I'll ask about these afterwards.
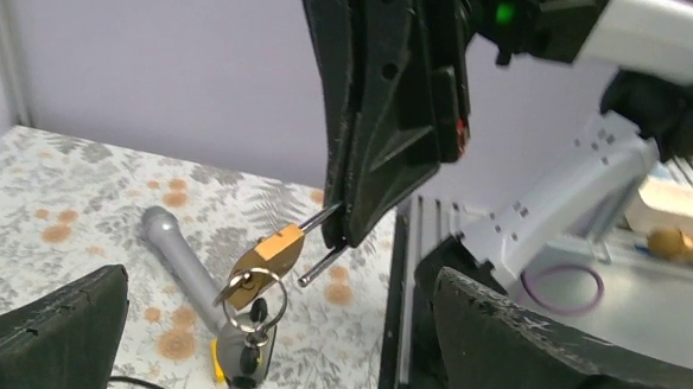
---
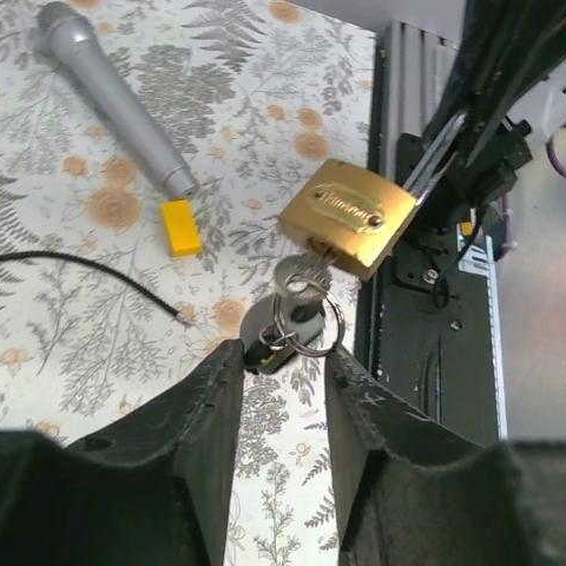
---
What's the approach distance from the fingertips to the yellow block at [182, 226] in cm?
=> About 24.8 centimeters.
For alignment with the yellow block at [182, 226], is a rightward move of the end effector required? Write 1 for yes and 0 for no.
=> 0
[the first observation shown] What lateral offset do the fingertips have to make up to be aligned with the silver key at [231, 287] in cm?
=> Left 1.6 centimeters.
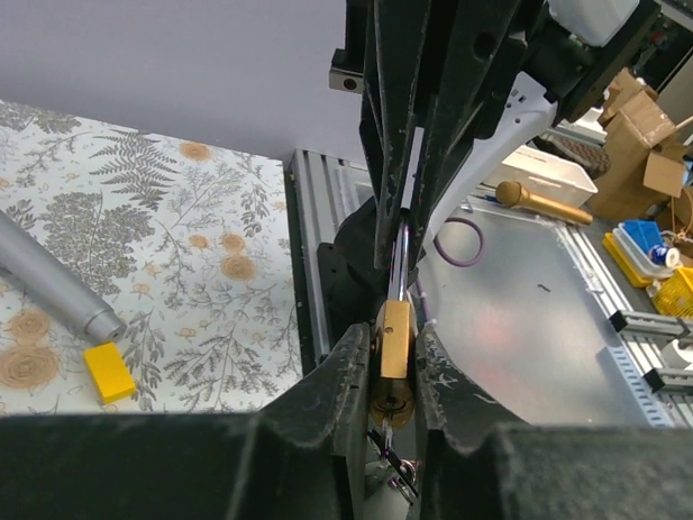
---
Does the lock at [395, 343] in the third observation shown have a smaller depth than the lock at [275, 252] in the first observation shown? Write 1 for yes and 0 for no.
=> 1
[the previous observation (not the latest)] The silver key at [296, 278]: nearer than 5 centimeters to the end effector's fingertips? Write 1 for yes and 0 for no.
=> 1
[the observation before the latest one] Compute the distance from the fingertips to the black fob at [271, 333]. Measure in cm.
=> About 1.3 centimeters.
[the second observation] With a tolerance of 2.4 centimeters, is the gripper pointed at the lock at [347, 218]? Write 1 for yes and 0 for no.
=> 0
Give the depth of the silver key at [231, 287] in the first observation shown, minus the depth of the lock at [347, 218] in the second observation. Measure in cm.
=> 4.4 centimeters.
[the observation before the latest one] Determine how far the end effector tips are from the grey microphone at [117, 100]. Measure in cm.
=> About 40.3 centimeters.
